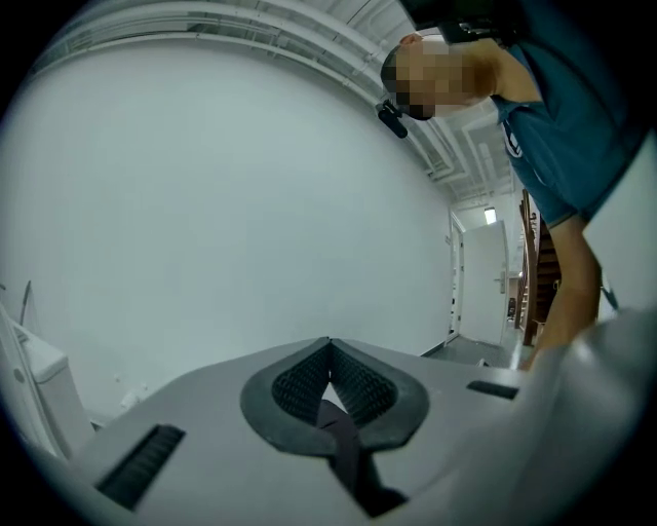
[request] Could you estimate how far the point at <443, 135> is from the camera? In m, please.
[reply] about 1.040 meters
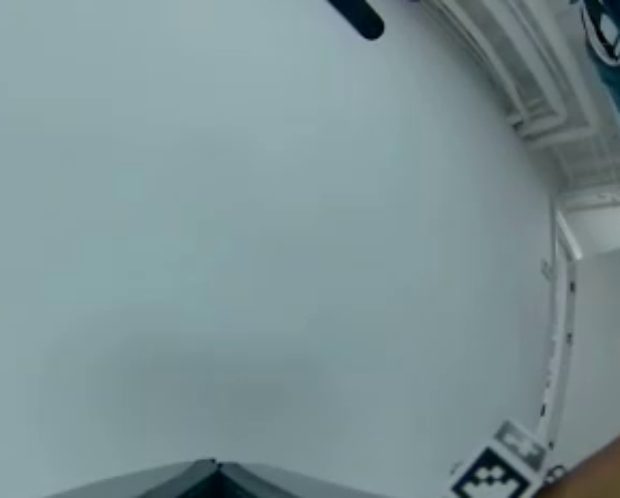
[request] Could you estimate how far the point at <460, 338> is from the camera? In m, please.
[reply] about 1.252 meters
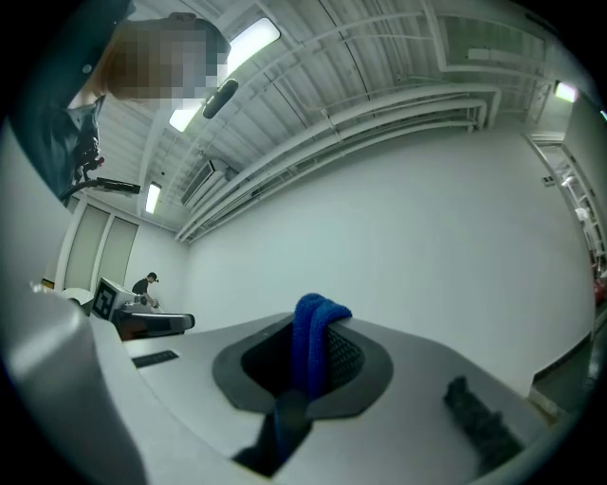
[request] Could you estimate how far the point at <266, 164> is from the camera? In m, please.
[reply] about 1.748 meters
